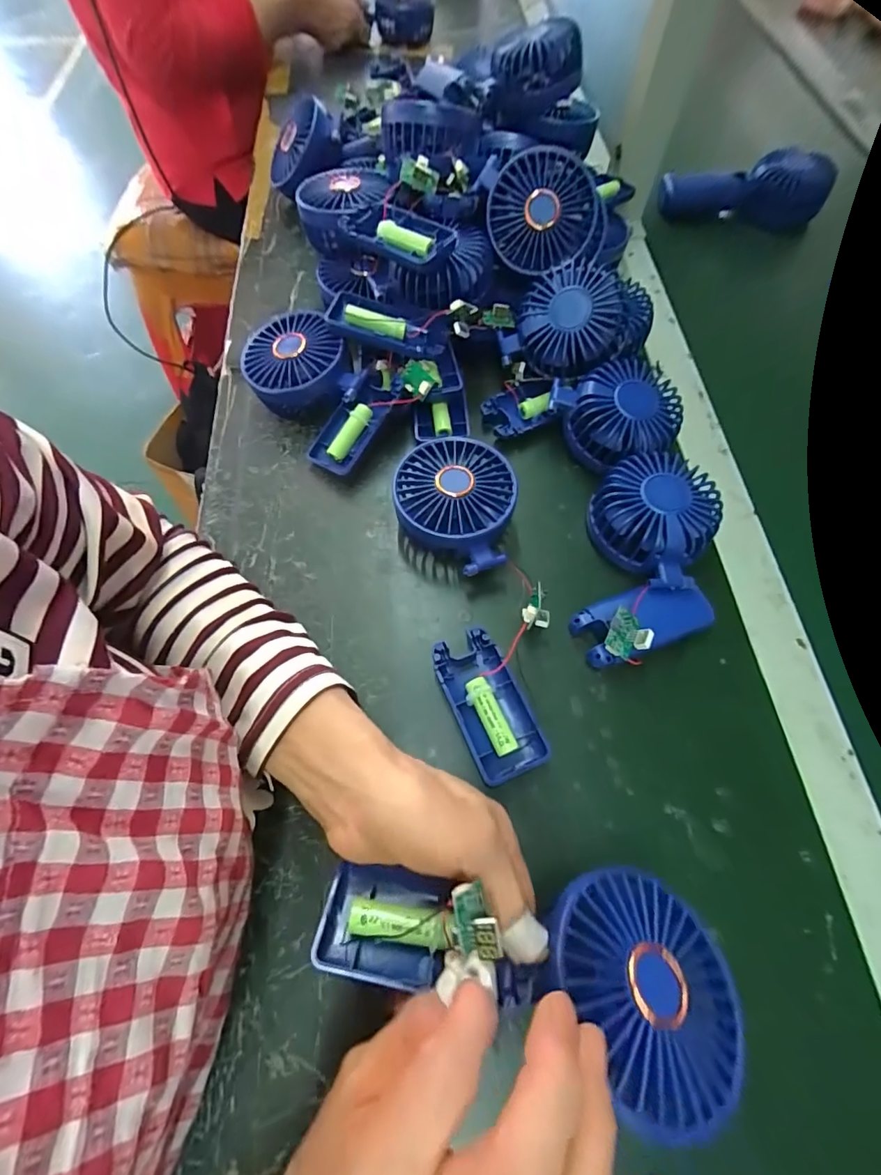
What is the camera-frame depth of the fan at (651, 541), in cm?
33.6
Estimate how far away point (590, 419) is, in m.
0.37
